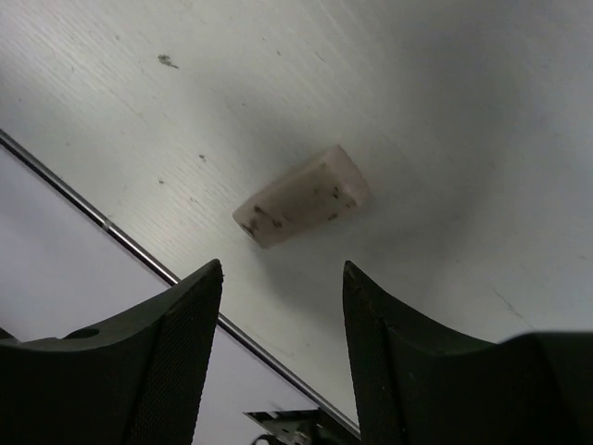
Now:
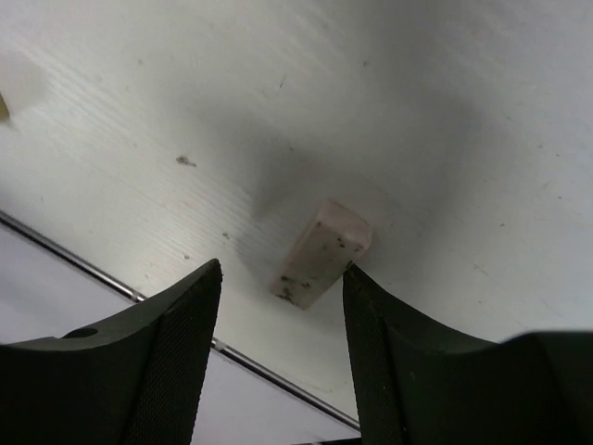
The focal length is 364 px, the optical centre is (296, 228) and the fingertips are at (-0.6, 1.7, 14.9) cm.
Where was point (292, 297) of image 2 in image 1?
[256, 231]
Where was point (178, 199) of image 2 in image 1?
[157, 110]
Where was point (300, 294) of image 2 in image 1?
[266, 231]
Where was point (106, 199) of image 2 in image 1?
[85, 105]
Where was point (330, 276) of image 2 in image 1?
[307, 223]
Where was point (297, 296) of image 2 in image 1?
[262, 232]
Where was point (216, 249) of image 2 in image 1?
[191, 173]
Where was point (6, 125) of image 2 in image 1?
out of view
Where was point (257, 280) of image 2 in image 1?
[224, 205]
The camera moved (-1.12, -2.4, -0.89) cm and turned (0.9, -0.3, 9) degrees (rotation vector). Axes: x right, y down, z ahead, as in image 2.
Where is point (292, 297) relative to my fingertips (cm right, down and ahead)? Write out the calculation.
In image 1: (256, 231)
Lens distortion: small
Corrected for the turn = (256, 231) rotated by (-0.9, 0.3, -9) degrees = (259, 243)
Disparity in y = 243 − 297 = -54 px
Pixels from centre = 243 − 228 = 15 px
Depth = (focal length × move down − pixels from centre × move ahead) / disparity = (364 × (-2.4) − 15 × (-0.89)) / (-54) = (-873.6 − (-13.35)) / (-54) = -860.25 / (-54) = 15.9 cm
Right of the camera = (x − centre x) × depth / focal length = (292 − 296) × 15.9 / 364 = -0.2 cm
Down from the camera = (y − centre y) × depth / focal length = (297 − 228) × 15.9 / 364 = 3.0 cm
From the fingertips = (right, down, depth) − fingertips = (-0.2, 3.0, 15.9) − (-0.6, 1.7, 14.9) = (0.4, 1.3, 1.0) cm
Is that point where the fingertips would close? maybe
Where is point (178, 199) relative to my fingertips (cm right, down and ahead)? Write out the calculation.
In image 1: (157, 110)
Lens distortion: small
Corrected for the turn = (157, 110) rotated by (-0.9, 0.3, -9) degrees = (144, 139)
Disparity in y = 139 − 199 = -60 px
Pixels from centre = 139 − 228 = -89 px
Depth = (focal length × move down − pixels from centre × move ahead) / disparity = (364 × (-2.4) − (-89) × (-0.89)) / (-60) = (-873.6 − 79.21) / (-60) = -952.81 / (-60) = 15.9 cm
Right of the camera = (x − centre x) × depth / focal length = (178 − 296) × 15.9 / 364 = -5.2 cm
Down from the camera = (y − centre y) × depth / focal length = (199 − 228) × 15.9 / 364 = -1.3 cm
From the fingertips = (right, down, depth) − fingertips = (-5.2, -1.3, 15.9) − (-0.6, 1.7, 14.9) = (-4.6, -3.0, 1.0) cm
Is that point where the fingertips would close? no
